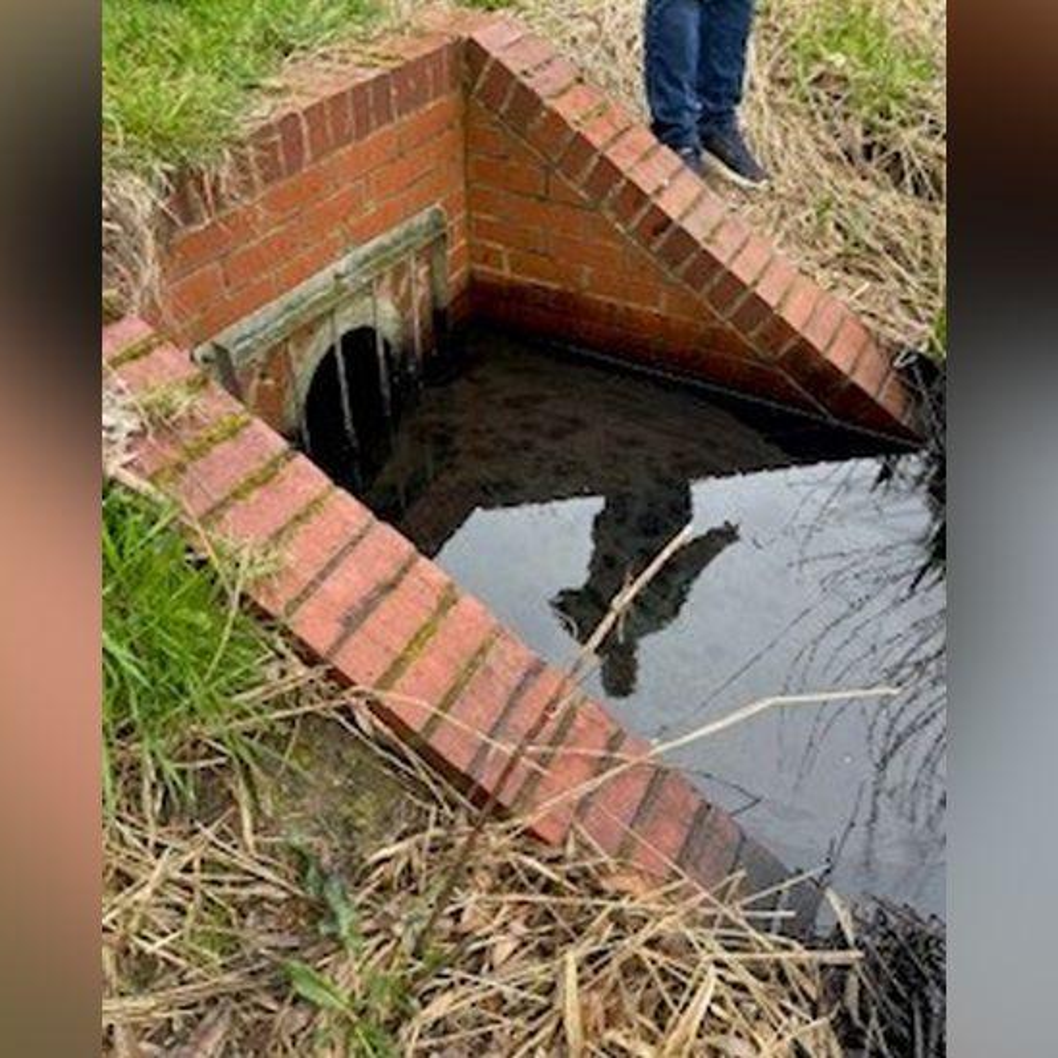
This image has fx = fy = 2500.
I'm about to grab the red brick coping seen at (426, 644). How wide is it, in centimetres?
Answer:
20.4
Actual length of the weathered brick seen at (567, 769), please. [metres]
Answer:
0.201
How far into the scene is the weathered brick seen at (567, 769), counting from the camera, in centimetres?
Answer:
346.9
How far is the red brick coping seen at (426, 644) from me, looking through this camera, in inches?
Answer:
138.7
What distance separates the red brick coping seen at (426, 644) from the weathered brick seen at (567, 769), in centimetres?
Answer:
26.7
